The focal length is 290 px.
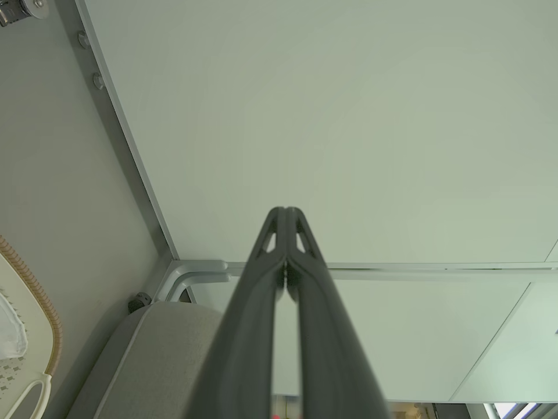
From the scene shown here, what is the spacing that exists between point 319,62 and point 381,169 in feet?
0.957

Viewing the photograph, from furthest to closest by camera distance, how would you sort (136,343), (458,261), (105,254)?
(458,261) > (105,254) > (136,343)

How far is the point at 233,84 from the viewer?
593 mm

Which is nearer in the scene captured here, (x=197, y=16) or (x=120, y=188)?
(x=197, y=16)

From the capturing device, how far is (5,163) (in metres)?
0.459

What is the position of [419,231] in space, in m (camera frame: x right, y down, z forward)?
(0.399, 0.061, 0.802)

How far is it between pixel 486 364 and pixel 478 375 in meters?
0.099

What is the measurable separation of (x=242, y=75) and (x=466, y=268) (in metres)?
0.858

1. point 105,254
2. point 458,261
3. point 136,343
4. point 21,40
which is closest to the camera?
point 21,40

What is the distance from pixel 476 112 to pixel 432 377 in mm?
1231

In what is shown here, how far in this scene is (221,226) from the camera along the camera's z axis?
2.766 feet

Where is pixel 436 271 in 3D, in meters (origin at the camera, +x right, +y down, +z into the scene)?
(0.495, 0.194, 0.894)

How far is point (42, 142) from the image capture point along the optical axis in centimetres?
52.7

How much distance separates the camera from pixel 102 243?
696mm

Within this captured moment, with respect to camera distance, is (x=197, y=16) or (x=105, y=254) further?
(x=105, y=254)

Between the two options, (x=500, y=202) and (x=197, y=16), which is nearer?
(x=197, y=16)

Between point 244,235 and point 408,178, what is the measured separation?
479 millimetres

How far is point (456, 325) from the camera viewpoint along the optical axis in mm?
1046

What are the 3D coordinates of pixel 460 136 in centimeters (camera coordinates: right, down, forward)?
(40.5, -16.3, 62.1)

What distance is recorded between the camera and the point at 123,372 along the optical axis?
1.898 feet

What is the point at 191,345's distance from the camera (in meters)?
0.623

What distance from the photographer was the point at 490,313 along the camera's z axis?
39.06 inches

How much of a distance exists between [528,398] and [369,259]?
1.278 metres
